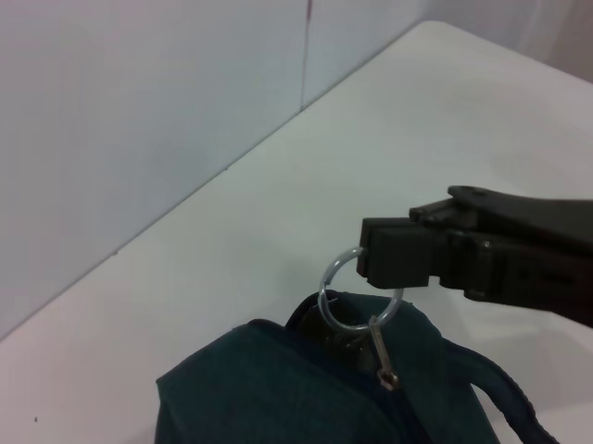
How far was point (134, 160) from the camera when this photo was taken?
1.369 feet

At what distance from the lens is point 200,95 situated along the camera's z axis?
437 millimetres

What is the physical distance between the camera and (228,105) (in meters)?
0.473

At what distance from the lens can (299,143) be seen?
0.546 m

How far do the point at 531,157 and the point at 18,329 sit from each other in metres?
0.472

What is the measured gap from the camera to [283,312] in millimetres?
424

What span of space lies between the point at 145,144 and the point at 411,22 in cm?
40.0

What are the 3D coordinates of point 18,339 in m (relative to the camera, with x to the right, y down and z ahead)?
(-0.191, 0.080, 0.399)

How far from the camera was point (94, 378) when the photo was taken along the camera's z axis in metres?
0.384

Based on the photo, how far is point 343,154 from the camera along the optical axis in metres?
0.541

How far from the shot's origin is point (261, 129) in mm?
537

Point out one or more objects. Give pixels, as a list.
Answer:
- ring zip-pull (356, 290)

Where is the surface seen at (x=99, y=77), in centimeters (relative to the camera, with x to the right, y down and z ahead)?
(-11.7, -9.1, 35.0)

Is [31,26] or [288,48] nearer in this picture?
[31,26]

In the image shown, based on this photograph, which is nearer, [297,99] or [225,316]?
[225,316]

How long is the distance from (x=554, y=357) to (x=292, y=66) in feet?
1.068

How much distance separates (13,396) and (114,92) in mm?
210

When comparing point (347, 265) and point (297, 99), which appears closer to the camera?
point (347, 265)
